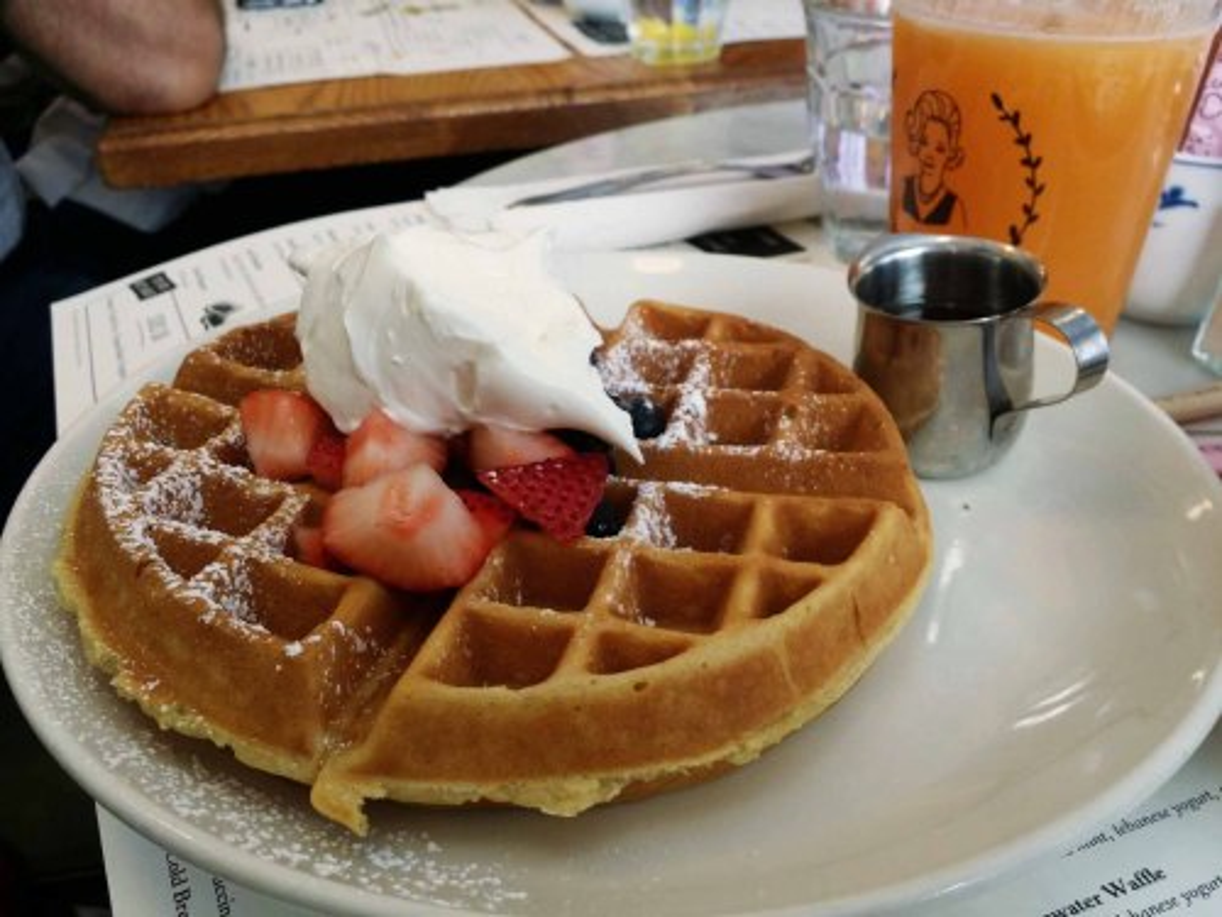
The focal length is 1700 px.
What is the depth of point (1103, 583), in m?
0.380
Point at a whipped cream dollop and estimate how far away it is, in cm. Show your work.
Pixel: (453, 338)
Edges: (301, 299), (629, 416)
Apparent size = √((629 − 301)² + (416 − 299)²) = 348 px
Real size ≈ 7.6 cm
Distance = focal length × real size ÷ apparent size = 1700 × 7.6 ÷ 348 = 37.1 cm
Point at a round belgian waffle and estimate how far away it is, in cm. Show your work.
Pixel: (541, 619)
Edges: (79, 619), (929, 553)
Apparent size = √((929 − 79)² + (619 − 553)²) = 853 px
Real size ≈ 17.9 cm
Distance = focal length × real size ÷ apparent size = 1700 × 17.9 ÷ 853 = 35.7 cm
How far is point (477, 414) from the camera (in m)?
0.369
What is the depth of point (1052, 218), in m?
0.458
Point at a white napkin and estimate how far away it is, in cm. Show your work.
Pixel: (631, 206)
Edges: (436, 216), (817, 201)
Apparent size = √((817 − 436)² + (216 − 201)²) = 381 px
Real size ≈ 12.1 cm
Distance = focal length × real size ÷ apparent size = 1700 × 12.1 ÷ 381 = 54.0 cm
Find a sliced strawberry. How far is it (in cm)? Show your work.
Pixel: (406, 531)
Edges: (323, 512), (487, 551)
Apparent size = √((487 − 323)² + (551 − 512)²) = 169 px
Real size ≈ 3.5 cm
Distance = focal length × real size ÷ apparent size = 1700 × 3.5 ÷ 169 = 35.2 cm
